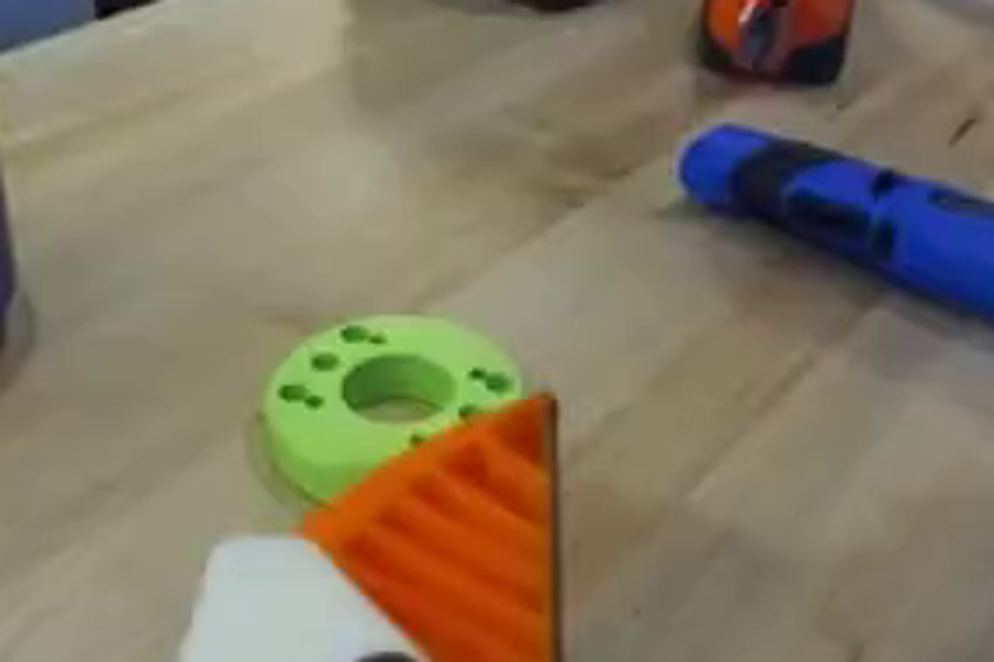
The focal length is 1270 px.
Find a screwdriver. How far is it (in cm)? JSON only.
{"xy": [988, 257], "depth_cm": 49.9}
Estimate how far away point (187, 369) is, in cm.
46.2
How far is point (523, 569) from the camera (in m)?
0.16
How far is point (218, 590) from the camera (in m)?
0.14
